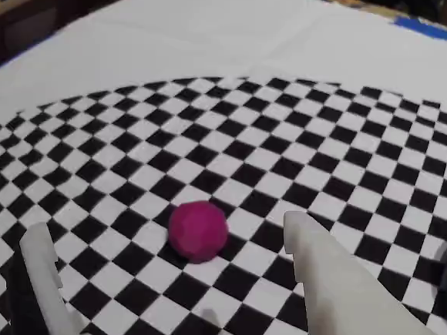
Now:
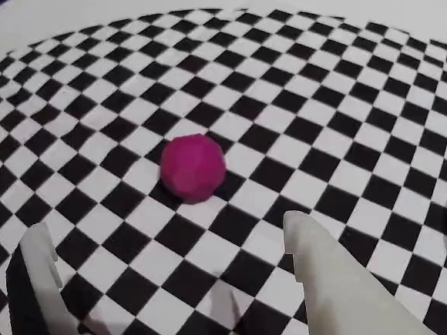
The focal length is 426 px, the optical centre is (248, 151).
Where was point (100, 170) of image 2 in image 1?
[111, 231]
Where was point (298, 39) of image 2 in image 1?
[296, 107]
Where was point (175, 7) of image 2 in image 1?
[178, 75]
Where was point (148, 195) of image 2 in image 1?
[156, 255]
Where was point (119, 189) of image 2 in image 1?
[129, 248]
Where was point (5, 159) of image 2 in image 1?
[19, 216]
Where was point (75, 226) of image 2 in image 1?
[88, 280]
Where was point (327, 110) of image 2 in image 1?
[322, 175]
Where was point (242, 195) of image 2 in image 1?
[243, 255]
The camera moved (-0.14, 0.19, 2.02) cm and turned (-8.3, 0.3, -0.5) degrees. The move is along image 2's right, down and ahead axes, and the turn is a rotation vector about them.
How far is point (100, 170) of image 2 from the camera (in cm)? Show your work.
In image 1: (111, 231)
Lens distortion: too large to triangulate
Estimated depth ≈ 23.9 cm
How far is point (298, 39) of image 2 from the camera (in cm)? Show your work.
In image 1: (296, 107)
Lens distortion: too large to triangulate
Estimated depth ≈ 33.4 cm
